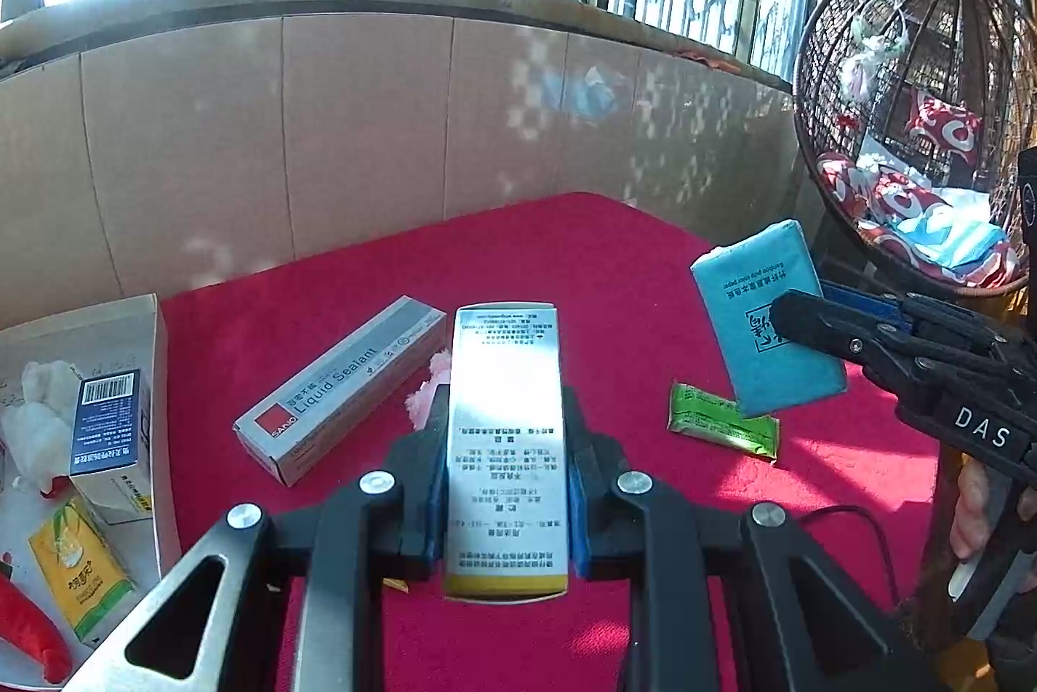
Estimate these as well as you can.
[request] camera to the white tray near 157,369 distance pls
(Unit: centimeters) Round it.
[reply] Looks like 24 cm.
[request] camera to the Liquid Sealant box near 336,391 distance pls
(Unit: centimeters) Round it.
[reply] Looks like 26 cm.
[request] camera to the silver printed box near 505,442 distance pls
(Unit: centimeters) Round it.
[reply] Looks like 9 cm.
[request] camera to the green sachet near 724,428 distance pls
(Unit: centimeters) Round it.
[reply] Looks like 28 cm.
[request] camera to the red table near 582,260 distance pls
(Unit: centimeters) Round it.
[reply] Looks like 49 cm.
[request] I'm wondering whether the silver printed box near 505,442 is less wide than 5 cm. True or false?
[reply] True.
